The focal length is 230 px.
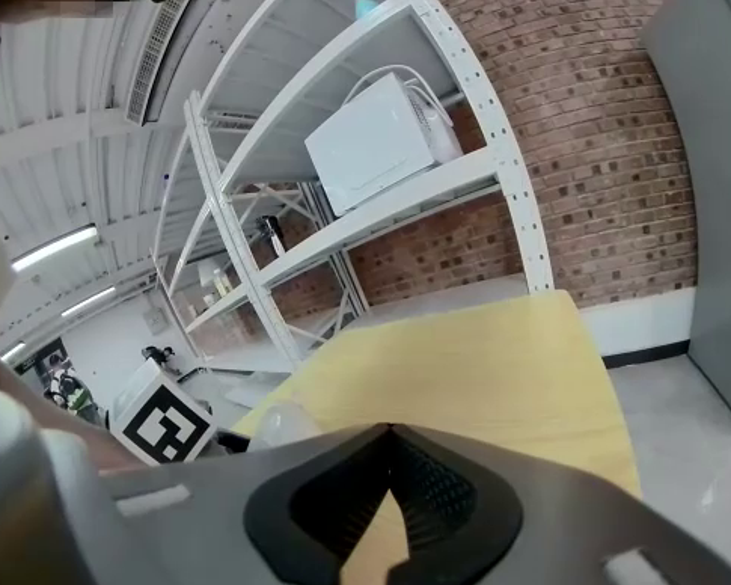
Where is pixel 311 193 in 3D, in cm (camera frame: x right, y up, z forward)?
(-32.7, 58.5, 130.5)

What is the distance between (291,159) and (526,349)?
1.056 metres

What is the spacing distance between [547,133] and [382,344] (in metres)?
1.064

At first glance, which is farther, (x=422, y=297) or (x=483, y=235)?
(x=422, y=297)

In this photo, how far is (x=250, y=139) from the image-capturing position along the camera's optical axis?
2.093 ft

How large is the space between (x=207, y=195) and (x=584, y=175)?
5.215 feet

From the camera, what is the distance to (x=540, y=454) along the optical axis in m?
0.128

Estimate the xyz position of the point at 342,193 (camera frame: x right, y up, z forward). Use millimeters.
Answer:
(-61, 254, 568)

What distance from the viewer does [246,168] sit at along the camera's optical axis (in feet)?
2.576

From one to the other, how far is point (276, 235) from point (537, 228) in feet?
2.729

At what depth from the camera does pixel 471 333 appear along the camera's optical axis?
0.364 meters

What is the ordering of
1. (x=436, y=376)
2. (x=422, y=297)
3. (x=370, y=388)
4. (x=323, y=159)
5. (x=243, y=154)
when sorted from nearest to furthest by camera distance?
(x=436, y=376) → (x=370, y=388) → (x=323, y=159) → (x=243, y=154) → (x=422, y=297)

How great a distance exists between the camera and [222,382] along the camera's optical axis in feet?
11.377

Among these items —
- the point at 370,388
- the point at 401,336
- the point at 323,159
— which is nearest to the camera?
the point at 370,388

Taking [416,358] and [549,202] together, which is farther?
[549,202]

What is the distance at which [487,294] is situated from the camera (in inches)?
31.97

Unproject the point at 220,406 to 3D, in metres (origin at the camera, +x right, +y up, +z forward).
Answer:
(-1.916, -1.421, 2.522)

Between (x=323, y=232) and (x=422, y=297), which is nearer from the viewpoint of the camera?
(x=323, y=232)

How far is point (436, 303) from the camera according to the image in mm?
987

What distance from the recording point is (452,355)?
1.089ft

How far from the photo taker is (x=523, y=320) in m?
0.319

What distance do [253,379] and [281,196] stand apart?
6.953ft

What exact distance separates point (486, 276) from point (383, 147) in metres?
0.817
